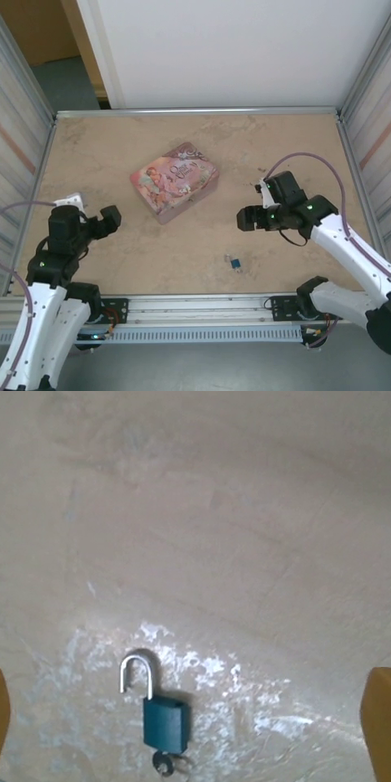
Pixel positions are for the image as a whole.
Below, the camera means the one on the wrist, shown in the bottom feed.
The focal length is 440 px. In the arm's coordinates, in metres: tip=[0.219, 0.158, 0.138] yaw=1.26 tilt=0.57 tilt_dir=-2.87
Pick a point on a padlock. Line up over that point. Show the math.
Padlock: pixel (163, 720)
Going straight down, the gripper lands at: (274, 598)
Gap right in the image ≈ -0.056 m
Gap up in the image ≈ -0.065 m
Image right, in the arm's axes = (cos(yaw), sin(yaw)) = (cos(1.26), sin(1.26)) = (0.306, 0.952)
Image up, in the arm's axes = (-sin(yaw), cos(yaw)) = (-0.952, 0.306)
Move = gap right × image right + gap up × image up = -0.056 × (0.306, 0.952) + (-0.065) × (-0.952, 0.306) = (0.045, -0.073) m
New position = tip + move = (0.219, 0.158) + (0.045, -0.073) = (0.264, 0.085) m
Distance to move = √(0.045² + (-0.073)²) = 0.086 m
Lined up already (within 0.02 m)? 0.086 ≥ 0.02, so no
